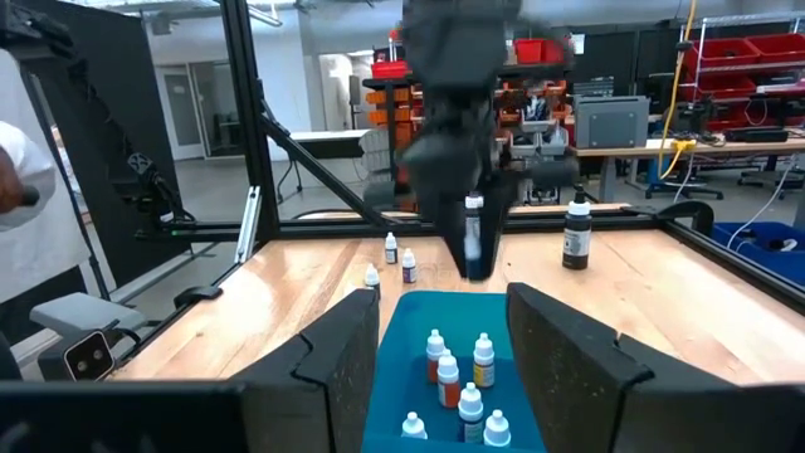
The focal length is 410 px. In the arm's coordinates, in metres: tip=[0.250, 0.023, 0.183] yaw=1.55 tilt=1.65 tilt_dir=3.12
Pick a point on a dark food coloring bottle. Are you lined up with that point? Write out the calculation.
Dark food coloring bottle: pixel (474, 247)
Spot straight below the gripper: below the image
Error right in the image ≈ 0.041 m
Error up in the image ≈ 0.227 m
Image right, in the arm's axes = (cos(yaw), sin(yaw)) = (cos(1.55), sin(1.55)) = (0.021, 1.000)
Image up, in the arm's axes = (-sin(yaw), cos(yaw)) = (-1.000, 0.021)
Move = error right × image right + error up × image up = 0.041 × (0.021, 1.000) + 0.227 × (-1.000, 0.021) = (-0.226, 0.046) m
New position = tip + move = (0.250, 0.023) + (-0.226, 0.046) = (0.024, 0.069) m
Length of the move = √((-0.226)² + 0.046²) = 0.231 m
Lined up (within 0.02 m)? 0.231 ≥ 0.02, so no
